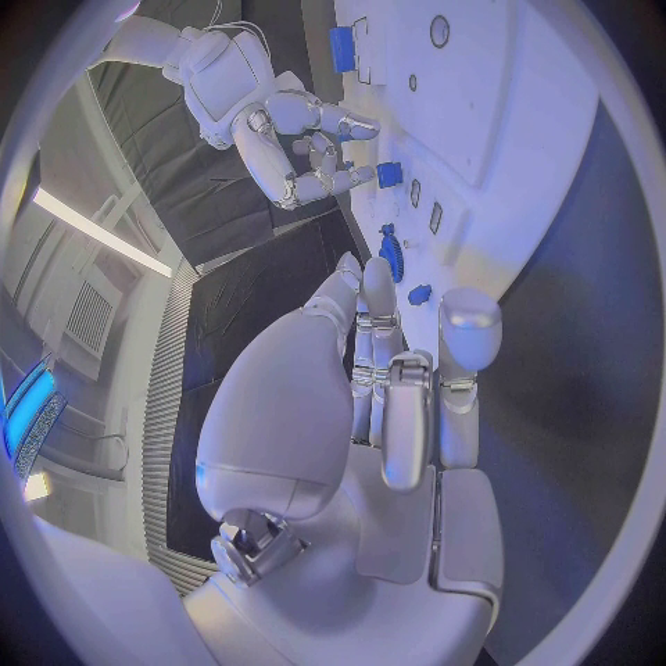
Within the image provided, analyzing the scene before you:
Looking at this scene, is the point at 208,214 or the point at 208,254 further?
the point at 208,254

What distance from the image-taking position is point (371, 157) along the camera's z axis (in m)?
0.228

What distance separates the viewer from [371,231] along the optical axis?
1.109ft

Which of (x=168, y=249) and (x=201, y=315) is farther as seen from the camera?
(x=168, y=249)

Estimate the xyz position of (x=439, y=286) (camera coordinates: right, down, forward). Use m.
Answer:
(0.110, -0.040, 0.176)

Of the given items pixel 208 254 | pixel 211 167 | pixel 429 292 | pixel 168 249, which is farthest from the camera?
pixel 168 249

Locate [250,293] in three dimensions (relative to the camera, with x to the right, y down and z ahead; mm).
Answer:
(-520, -203, 1103)

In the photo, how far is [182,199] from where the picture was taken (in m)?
0.902

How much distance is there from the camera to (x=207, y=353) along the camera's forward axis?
1.012 metres

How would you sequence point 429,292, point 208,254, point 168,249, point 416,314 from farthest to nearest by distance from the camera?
point 168,249 → point 208,254 → point 416,314 → point 429,292

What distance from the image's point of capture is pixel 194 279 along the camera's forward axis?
1493 mm

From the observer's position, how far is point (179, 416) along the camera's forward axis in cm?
89.6

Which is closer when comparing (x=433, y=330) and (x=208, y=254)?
(x=433, y=330)

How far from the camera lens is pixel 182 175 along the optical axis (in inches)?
31.63

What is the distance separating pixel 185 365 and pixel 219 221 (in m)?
0.827

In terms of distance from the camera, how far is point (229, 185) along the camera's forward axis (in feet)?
3.118

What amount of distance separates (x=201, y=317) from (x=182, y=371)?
0.365 metres

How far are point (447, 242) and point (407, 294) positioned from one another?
0.402 ft

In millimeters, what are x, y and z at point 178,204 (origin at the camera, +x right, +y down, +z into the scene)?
(-1058, -707, 915)

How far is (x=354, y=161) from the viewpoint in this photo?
0.285 metres

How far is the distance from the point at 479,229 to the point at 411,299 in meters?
0.100

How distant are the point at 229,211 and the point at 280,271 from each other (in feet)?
1.707

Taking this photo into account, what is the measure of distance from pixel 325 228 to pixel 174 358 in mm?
1419
